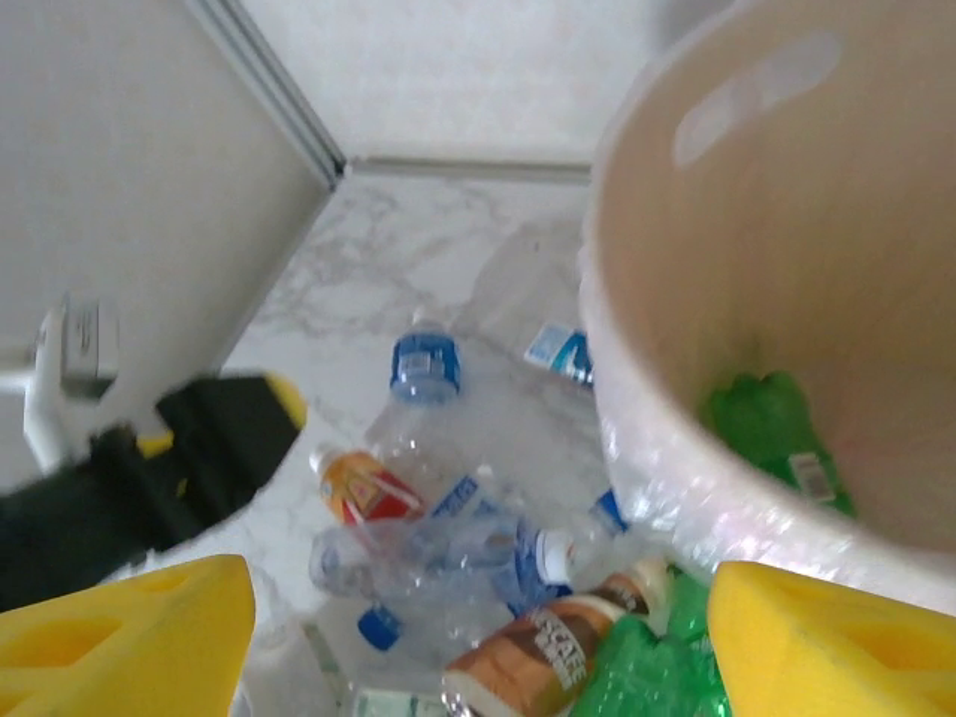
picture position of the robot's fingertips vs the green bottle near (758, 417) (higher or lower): Lower
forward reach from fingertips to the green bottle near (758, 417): 0.271 meters
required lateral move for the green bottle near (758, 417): Right
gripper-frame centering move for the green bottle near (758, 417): 0.183 meters right; 0.123 meters down
